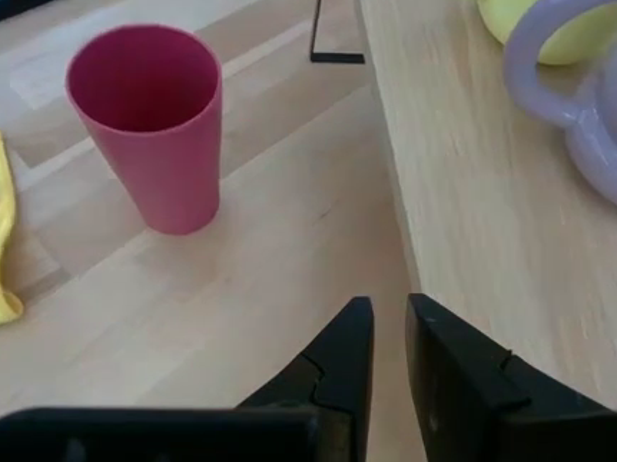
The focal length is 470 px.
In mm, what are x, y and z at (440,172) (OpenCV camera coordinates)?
(64, -28, 221)

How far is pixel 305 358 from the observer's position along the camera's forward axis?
0.229ft

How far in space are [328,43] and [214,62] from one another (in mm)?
232

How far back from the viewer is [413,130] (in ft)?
0.756

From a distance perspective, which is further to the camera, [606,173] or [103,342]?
[103,342]

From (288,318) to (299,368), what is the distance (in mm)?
272

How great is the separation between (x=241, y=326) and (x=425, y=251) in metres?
0.172

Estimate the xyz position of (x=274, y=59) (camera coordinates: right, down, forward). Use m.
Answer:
(-0.032, -0.162, 0.440)

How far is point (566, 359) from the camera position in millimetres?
185

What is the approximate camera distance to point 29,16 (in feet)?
1.407

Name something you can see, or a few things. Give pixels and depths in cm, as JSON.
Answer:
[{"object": "lime-yellow mug", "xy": [507, 3], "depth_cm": 23.5}]

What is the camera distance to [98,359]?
0.311 m

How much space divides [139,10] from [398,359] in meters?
0.467

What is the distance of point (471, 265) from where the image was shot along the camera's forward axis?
0.200 meters

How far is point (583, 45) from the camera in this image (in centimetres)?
22.3

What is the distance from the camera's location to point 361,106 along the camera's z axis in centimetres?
42.8

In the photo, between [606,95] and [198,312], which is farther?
[198,312]

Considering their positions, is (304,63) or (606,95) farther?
(304,63)
